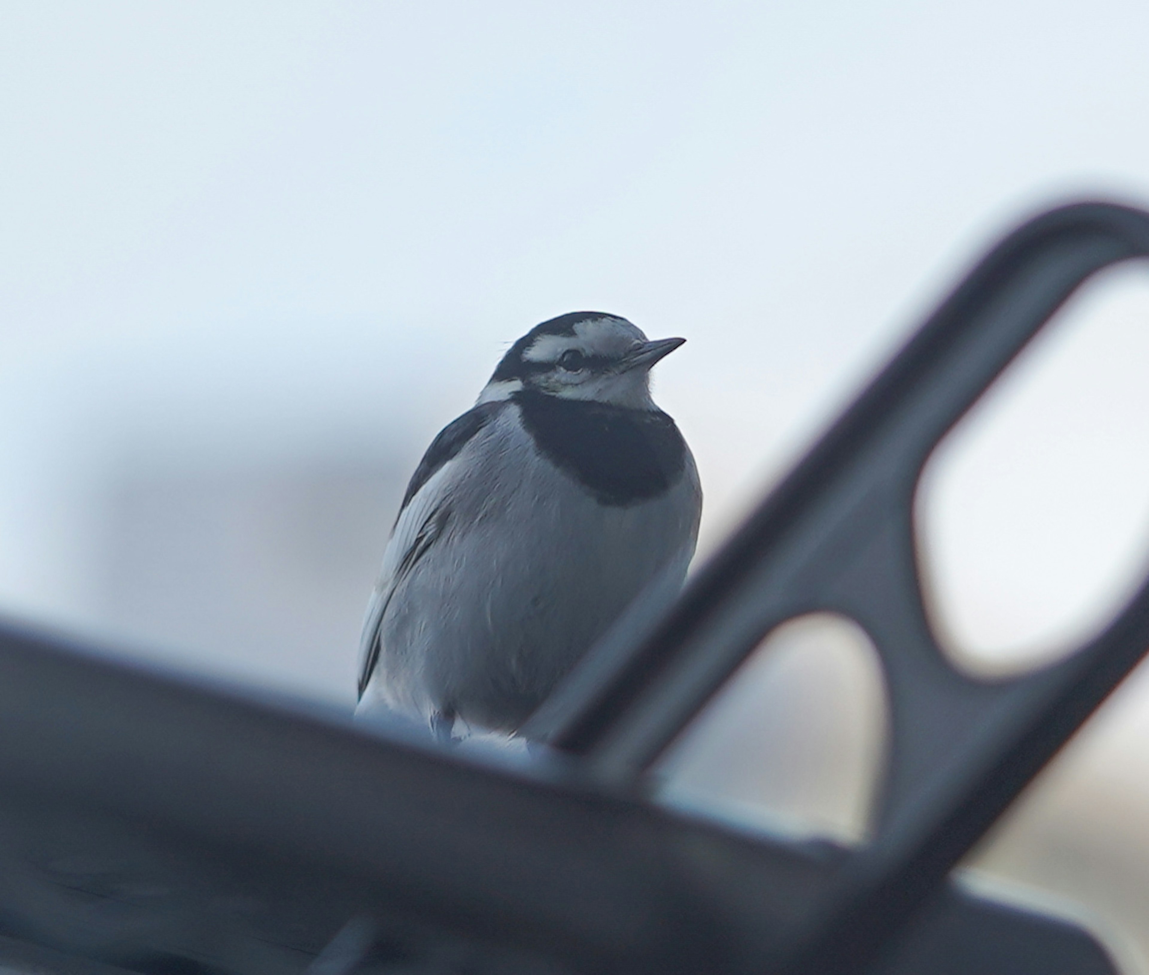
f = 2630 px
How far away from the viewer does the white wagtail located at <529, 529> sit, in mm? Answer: around 507 mm
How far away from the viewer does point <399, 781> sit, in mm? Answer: around 263 mm
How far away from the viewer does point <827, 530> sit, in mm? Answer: around 277 mm
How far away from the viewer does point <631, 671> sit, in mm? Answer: around 281 mm
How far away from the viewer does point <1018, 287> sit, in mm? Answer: around 277 mm
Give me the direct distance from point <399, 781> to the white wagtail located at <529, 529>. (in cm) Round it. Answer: around 24 cm
